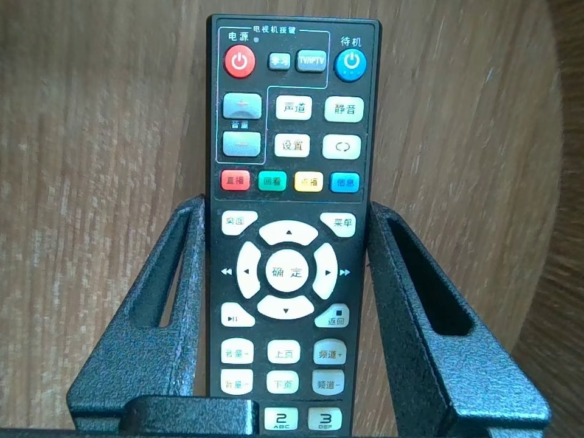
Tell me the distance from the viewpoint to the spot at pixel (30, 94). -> approx. 129 millimeters
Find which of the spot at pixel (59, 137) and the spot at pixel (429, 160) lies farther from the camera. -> the spot at pixel (429, 160)
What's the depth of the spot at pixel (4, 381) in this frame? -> approx. 146 millimeters
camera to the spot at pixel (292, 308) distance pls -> approx. 115 millimeters
